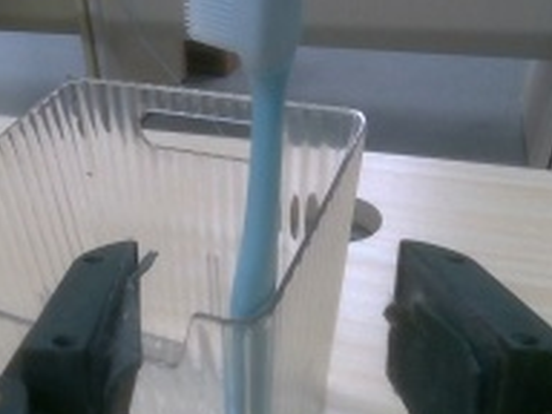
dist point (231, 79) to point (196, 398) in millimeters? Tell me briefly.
Roughly 2205mm in a straight line.

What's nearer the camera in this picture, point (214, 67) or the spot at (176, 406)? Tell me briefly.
The spot at (176, 406) is closer.

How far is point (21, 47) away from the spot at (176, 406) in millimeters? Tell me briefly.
Just about 2814mm.

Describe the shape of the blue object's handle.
It is long and slender with a gentle curve.

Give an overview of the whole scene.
A light blue brush stands upright in a clear, ribbed container on a pale wood-look surface. Two dark gripper fingers reach in from the lower left and right, on either side of the brush. The background is blurry, with greyish areas beyond the table.

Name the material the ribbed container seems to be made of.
Clear plastic

